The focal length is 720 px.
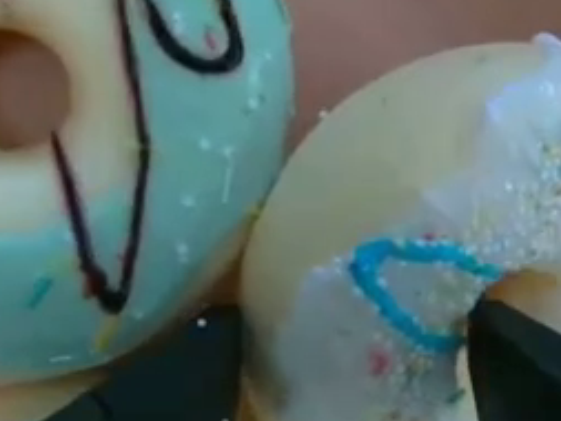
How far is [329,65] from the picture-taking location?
0.12 meters

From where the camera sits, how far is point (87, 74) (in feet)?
0.30

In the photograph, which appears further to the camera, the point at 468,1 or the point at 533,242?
the point at 468,1

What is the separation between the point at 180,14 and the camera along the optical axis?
9.2cm

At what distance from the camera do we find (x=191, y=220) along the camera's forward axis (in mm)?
97

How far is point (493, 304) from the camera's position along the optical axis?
0.329 ft

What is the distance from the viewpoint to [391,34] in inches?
5.03

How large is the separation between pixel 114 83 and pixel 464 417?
64 mm

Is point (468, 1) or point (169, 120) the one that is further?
point (468, 1)

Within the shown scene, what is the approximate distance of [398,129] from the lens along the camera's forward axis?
0.311 feet

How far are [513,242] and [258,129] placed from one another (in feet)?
0.12

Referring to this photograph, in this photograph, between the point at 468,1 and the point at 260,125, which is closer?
the point at 260,125

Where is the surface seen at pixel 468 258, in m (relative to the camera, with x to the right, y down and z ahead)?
(0.024, 0.006, 0.089)

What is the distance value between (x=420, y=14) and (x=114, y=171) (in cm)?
6.6

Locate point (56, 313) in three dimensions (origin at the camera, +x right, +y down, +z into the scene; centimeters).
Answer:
(-2.8, 1.3, 9.2)

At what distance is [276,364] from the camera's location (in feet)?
0.32

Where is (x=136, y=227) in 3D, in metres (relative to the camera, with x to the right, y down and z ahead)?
(-0.019, 0.002, 0.094)

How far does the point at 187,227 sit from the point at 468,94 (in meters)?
0.04

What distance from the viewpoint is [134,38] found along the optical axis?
0.09 m

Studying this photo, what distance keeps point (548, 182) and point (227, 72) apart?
1.72 inches

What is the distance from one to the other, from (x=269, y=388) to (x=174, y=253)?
0.074 ft
